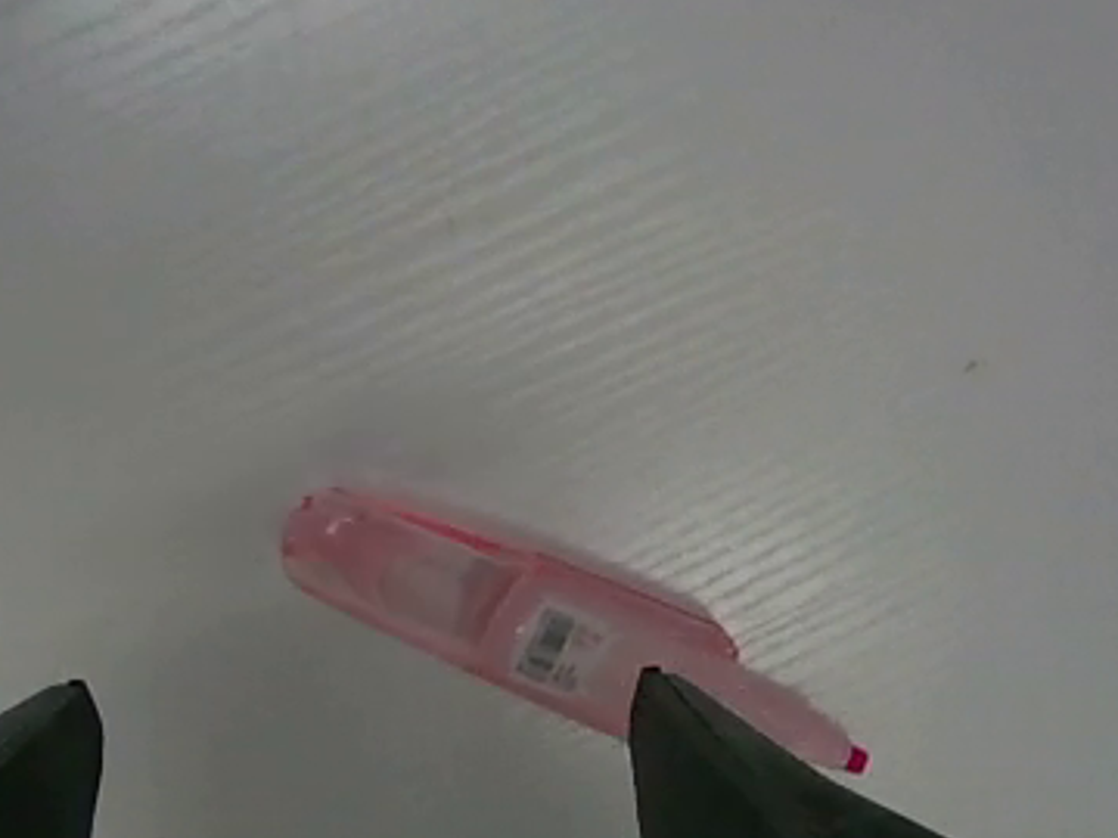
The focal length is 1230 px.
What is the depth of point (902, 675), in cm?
24.2
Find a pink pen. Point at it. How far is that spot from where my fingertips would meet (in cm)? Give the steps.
Where the fingertips would meet: pixel (363, 705), depth: about 14.9 cm
Pink pen: pixel (563, 628), depth: about 22.5 cm
Forward = object depth - fingertip depth = 22.5 - 14.9 = 7.6 cm
Right of the fingertips: about 3.4 cm
Down from the fingertips: about -0.4 cm
Straight-line distance = sqrt(forward^2 + right^2 + down^2) = sqrt(7.6^2 + 3.4^2 + (-0.4)^2) = 8.3 cm
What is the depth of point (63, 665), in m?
0.23
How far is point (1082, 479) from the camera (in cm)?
23.3
